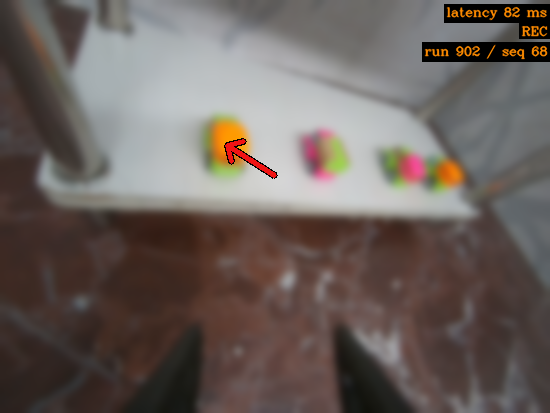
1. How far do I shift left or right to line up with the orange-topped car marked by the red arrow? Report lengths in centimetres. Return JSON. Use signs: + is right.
{"right_cm": -2.9}
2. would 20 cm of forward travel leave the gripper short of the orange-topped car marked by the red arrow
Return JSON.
{"value": false}
